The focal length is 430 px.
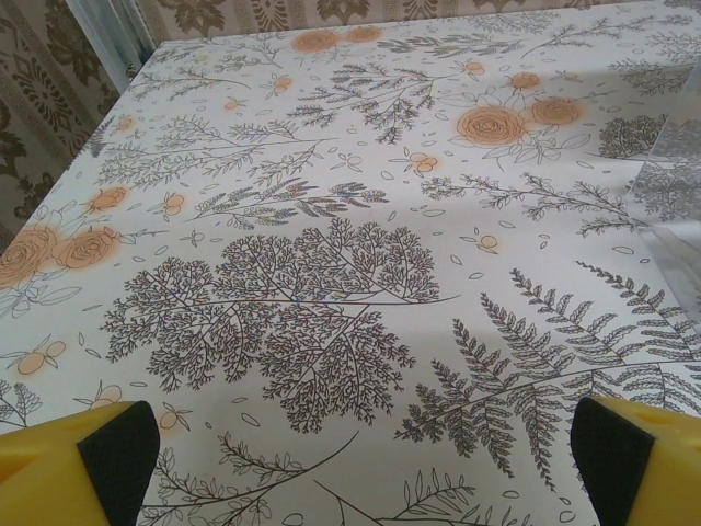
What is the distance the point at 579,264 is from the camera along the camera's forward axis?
0.621 feet

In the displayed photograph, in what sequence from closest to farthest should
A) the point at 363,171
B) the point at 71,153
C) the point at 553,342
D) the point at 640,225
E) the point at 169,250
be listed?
the point at 553,342 → the point at 640,225 → the point at 169,250 → the point at 363,171 → the point at 71,153

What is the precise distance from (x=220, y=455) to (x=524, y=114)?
247 millimetres

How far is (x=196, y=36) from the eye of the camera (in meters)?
0.418

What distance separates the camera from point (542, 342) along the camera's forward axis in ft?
0.554

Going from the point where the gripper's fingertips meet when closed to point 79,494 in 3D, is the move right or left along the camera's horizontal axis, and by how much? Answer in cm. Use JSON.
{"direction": "left", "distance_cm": 4.8}

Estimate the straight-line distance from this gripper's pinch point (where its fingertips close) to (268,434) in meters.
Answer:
0.079

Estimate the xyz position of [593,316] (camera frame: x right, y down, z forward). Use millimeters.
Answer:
(98, 21, 173)

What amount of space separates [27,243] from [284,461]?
200mm

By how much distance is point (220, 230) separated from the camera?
228 millimetres

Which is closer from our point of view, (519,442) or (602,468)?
(602,468)

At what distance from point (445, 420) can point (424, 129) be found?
17.6cm

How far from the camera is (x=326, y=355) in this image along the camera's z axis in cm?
17.6

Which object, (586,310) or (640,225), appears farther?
(640,225)

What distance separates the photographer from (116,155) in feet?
0.932

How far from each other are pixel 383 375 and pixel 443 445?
0.033 metres

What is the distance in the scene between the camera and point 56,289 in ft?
0.706

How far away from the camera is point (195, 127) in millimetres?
293

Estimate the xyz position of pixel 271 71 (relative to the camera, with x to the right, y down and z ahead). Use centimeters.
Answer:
(-6.5, -14.9, 33.0)

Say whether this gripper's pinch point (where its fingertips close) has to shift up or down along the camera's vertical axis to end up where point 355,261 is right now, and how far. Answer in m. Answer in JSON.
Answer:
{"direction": "up", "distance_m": 0.035}

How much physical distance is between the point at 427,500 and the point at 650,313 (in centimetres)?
11.6

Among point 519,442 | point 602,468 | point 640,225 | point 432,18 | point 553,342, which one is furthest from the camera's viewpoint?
point 432,18

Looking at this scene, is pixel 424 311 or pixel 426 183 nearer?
pixel 424 311

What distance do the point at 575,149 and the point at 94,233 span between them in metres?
0.273

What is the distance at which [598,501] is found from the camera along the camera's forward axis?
0.278 ft

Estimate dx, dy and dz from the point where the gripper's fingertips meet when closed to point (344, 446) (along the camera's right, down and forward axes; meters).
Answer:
(-0.005, 0.031, 0.059)

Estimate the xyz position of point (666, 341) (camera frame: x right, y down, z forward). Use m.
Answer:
(0.121, 0.030, 0.163)
